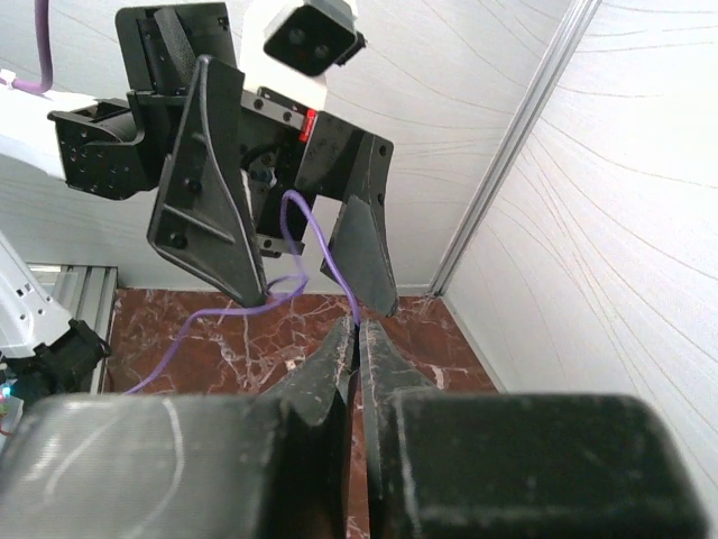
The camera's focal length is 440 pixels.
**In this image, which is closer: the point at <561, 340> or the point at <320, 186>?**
the point at <320, 186>

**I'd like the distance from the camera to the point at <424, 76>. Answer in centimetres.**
75.8 cm

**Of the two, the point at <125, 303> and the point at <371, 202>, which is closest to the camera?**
the point at <371, 202>

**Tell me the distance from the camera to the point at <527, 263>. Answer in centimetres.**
86.1 cm

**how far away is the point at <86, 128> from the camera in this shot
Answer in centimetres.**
31.9 cm

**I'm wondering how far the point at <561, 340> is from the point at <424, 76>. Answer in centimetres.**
52.3 cm

